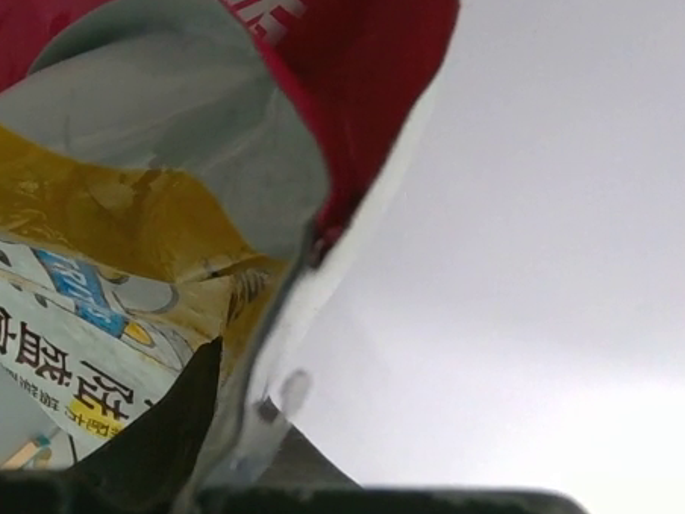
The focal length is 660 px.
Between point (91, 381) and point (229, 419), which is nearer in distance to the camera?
point (229, 419)

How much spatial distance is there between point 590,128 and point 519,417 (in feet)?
1.181

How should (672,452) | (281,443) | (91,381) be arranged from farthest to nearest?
(672,452) → (91,381) → (281,443)

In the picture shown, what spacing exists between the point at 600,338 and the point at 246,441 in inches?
31.60

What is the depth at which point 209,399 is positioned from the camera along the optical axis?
10.5 centimetres

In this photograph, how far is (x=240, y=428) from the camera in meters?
0.092

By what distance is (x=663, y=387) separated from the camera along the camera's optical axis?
810 millimetres

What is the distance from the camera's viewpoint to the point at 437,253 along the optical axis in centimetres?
85.6

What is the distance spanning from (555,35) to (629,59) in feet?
0.290

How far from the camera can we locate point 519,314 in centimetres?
83.8

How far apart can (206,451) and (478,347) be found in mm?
788

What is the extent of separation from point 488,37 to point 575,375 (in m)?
0.428

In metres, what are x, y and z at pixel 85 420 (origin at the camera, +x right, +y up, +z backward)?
(-0.103, -0.066, -0.249)

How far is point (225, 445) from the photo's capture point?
0.086 meters

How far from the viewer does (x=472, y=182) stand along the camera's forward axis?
0.850 m

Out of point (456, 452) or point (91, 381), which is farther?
point (456, 452)

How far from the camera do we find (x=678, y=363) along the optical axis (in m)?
0.808

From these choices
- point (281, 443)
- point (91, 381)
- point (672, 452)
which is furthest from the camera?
point (672, 452)

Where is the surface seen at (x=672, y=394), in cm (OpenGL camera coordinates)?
(37.9, -16.2, -80.8)

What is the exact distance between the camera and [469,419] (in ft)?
2.774

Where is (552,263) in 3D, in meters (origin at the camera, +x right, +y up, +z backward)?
(0.250, -0.008, -0.832)

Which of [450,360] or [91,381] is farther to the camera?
[450,360]

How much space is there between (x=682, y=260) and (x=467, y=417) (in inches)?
12.15
